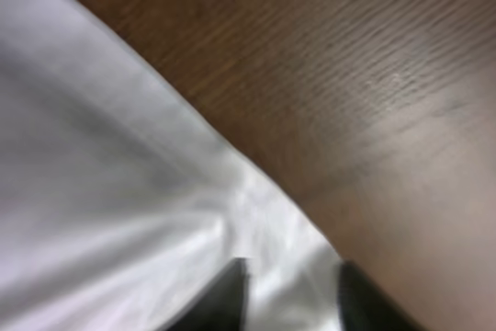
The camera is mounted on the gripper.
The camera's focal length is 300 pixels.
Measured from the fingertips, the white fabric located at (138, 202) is 2 inches away.
